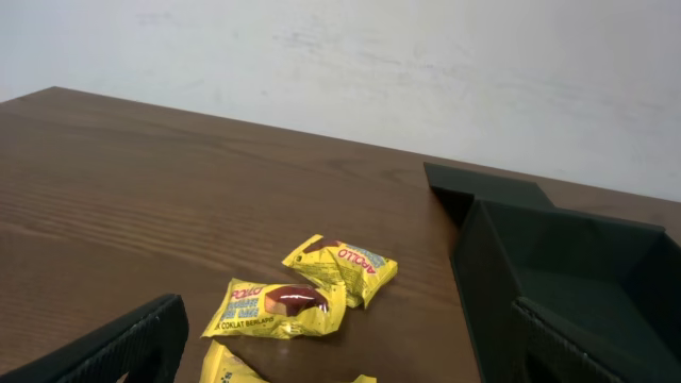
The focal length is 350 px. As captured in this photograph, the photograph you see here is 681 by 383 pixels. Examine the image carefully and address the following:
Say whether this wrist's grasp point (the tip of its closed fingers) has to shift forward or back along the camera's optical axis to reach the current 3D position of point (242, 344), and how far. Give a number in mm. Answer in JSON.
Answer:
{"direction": "forward", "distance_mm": 164}

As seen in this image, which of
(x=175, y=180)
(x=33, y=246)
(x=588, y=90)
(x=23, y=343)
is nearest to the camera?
(x=23, y=343)

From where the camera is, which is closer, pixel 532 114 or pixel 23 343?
pixel 23 343

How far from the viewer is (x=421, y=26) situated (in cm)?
53.0

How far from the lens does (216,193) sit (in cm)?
42.1

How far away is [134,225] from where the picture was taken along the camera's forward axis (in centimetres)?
35.0

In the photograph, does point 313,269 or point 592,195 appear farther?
point 592,195

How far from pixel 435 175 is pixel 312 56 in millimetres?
278

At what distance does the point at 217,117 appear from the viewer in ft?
2.028

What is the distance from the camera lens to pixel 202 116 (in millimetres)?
611

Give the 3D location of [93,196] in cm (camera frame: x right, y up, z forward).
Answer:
(-27.5, -0.4, 37.7)

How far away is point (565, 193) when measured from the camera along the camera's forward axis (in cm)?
59.2

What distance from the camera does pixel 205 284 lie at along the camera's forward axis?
0.988 feet

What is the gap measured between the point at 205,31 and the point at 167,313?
22.92 inches

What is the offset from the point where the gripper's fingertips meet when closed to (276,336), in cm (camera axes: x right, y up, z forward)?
(-5.1, -7.8, 17.2)

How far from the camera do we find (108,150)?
46.5 centimetres

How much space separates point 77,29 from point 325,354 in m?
0.662

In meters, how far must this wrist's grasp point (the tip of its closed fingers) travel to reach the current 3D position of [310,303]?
0.169

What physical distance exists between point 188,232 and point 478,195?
401mm

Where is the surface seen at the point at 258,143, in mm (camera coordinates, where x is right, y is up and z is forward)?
(-136, 79, 556)

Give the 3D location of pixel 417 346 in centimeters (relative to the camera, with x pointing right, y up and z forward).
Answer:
(6.2, -12.7, 28.3)

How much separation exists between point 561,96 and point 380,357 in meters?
0.534

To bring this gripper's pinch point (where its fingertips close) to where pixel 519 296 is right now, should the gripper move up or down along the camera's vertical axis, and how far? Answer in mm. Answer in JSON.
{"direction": "down", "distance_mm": 39}

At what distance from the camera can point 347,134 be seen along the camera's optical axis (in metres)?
0.625

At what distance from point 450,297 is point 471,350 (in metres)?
0.057

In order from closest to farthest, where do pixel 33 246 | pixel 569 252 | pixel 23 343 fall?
pixel 23 343, pixel 33 246, pixel 569 252

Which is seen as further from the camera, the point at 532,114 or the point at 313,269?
the point at 532,114
